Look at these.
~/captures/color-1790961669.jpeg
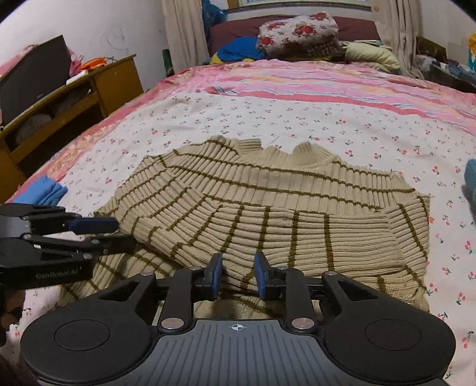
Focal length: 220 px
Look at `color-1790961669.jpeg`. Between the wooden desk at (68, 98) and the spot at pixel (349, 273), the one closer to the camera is the spot at pixel (349, 273).
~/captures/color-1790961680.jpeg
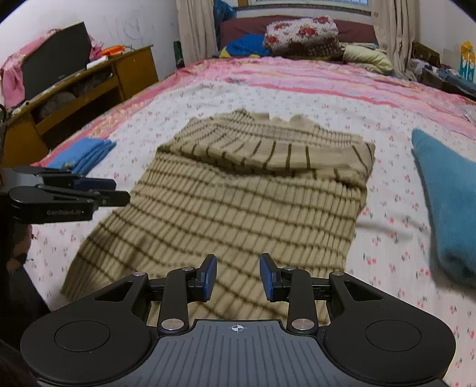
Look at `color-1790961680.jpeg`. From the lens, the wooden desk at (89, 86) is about 1.003 metres away.
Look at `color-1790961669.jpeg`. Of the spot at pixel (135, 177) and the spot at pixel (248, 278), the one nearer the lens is the spot at pixel (248, 278).
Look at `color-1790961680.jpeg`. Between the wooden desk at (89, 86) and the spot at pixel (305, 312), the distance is 1.546 metres.
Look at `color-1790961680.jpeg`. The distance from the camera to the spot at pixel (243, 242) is 0.261 metres.
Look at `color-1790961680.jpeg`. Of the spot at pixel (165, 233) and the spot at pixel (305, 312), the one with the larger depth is the spot at pixel (165, 233).
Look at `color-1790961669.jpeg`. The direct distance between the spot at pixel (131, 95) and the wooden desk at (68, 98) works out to 0.469 metres.
